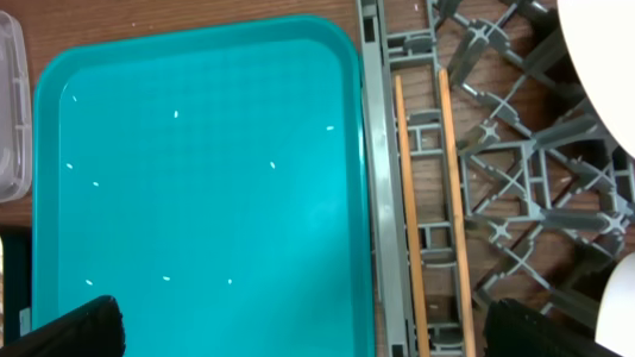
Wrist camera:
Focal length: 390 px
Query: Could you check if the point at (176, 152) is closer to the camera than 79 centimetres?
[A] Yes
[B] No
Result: [A]
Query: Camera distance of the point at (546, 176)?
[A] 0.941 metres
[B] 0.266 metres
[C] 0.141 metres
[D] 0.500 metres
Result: [B]
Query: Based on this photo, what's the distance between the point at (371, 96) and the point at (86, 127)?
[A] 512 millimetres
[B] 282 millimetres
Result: [B]
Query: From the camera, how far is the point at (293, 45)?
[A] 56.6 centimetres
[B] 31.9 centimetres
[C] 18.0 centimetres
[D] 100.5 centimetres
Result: [B]
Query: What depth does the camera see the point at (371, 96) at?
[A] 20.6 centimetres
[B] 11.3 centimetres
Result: [A]
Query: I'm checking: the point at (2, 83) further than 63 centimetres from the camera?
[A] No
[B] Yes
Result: [A]
